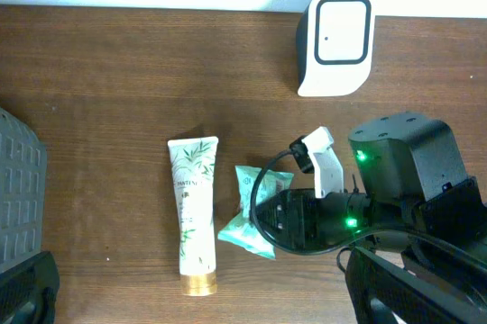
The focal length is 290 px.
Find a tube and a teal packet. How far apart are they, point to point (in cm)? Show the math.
Tube: pixel (192, 152), depth ≈ 41.2 cm
Teal packet: pixel (241, 233), depth ≈ 38.3 cm
Gap in the image plane ≈ 12.5 cm
Depth gap = 41.2 - 38.3 = 2.9 cm
Total distance = √(gap in the image plane² + depth gap²) = √(12.5² + 2.9²) = 12.8 cm
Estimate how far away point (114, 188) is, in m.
0.43
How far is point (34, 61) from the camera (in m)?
0.45
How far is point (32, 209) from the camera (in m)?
0.39
